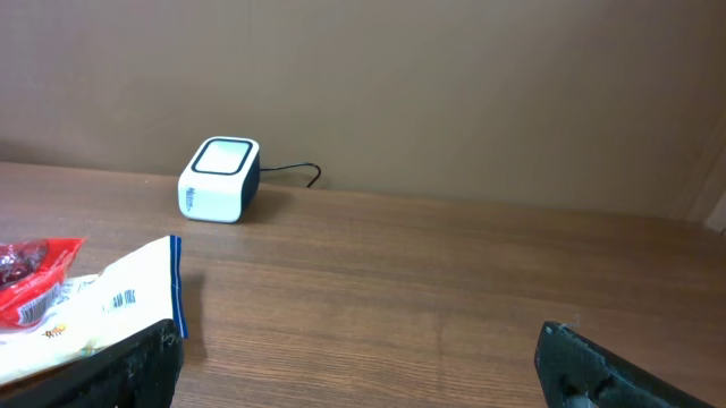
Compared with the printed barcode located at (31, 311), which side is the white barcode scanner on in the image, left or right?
Right.

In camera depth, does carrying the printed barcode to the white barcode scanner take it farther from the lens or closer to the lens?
Farther.

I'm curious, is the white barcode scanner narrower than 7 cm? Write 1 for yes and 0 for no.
0

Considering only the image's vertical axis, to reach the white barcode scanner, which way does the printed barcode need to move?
Up.

